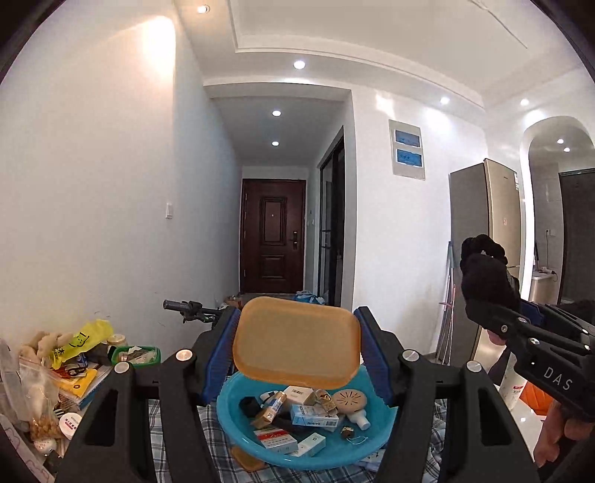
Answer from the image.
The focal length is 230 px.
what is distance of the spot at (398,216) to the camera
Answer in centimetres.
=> 164.9
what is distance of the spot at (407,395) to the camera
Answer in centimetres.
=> 5.7
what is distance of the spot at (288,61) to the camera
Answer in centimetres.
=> 130.0
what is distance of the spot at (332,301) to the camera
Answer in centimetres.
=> 272.5
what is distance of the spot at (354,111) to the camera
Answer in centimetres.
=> 156.6
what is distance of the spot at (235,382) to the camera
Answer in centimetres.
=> 40.7
